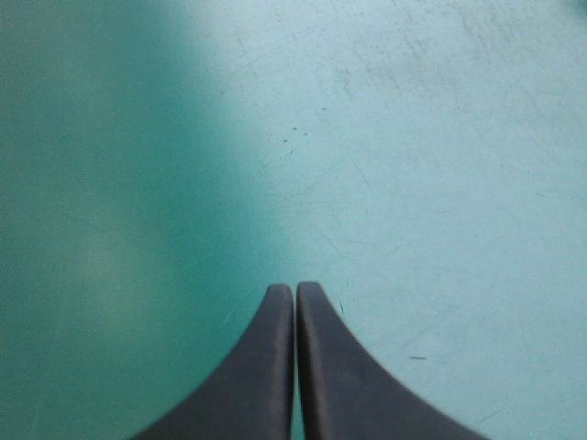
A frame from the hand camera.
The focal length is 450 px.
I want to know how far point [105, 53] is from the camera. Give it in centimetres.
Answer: 42.7 cm
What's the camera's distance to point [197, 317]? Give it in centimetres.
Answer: 28.8 cm
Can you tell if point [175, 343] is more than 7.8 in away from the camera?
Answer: yes
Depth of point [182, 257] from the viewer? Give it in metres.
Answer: 0.310 m
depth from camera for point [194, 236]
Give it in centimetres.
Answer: 31.7 cm
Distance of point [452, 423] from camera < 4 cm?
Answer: no
